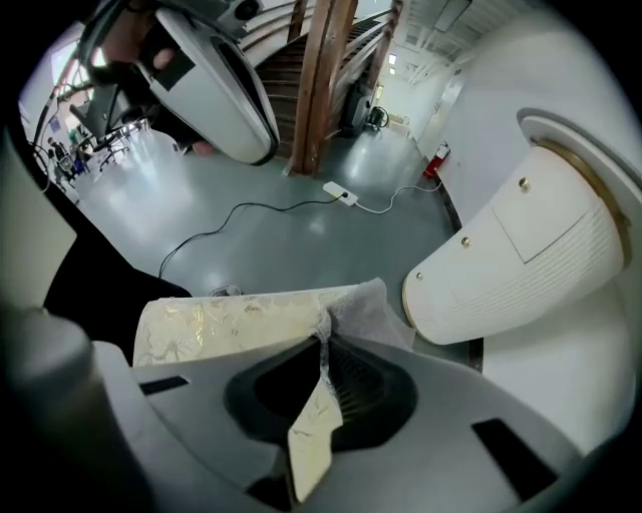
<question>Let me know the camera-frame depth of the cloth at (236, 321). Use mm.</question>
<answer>That's 121 millimetres.</answer>
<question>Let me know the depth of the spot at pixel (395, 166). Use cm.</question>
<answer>Roughly 146.3 centimetres.</answer>
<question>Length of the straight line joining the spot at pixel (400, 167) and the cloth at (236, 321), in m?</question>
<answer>It's about 2.022 metres.</answer>
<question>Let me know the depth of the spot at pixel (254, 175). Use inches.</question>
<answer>About 35.6 inches from the camera.</answer>
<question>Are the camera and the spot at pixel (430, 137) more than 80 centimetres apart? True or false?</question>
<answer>True.</answer>
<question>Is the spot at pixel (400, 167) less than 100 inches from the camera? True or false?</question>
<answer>True.</answer>
